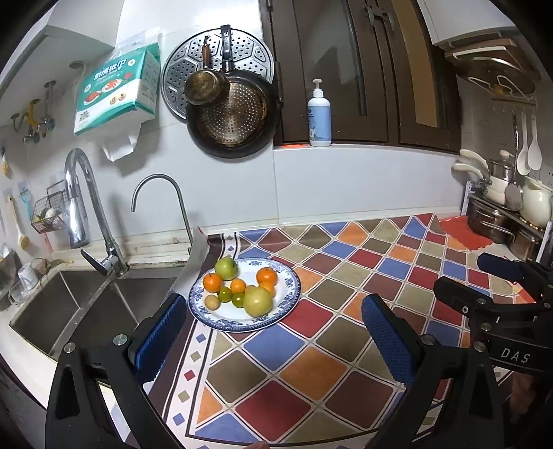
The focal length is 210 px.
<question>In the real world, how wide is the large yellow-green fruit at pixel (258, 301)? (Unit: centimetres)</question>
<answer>4.8cm</answer>
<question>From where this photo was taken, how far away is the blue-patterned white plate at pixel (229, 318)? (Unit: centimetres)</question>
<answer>33.8cm</answer>
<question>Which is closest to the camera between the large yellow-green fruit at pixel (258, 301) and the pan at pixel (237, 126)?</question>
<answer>the large yellow-green fruit</answer>
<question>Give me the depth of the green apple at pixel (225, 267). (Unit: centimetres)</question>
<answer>42.2cm</answer>
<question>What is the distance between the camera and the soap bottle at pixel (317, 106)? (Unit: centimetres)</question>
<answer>45.9cm</answer>
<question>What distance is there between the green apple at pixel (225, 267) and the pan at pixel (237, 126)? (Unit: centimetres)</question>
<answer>31.2cm</answer>
